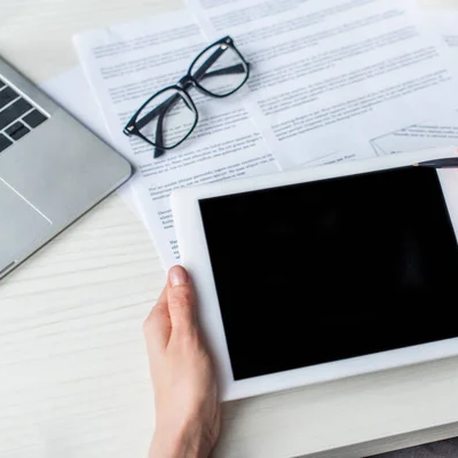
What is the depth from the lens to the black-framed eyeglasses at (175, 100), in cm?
75.1
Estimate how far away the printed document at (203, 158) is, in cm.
74.4
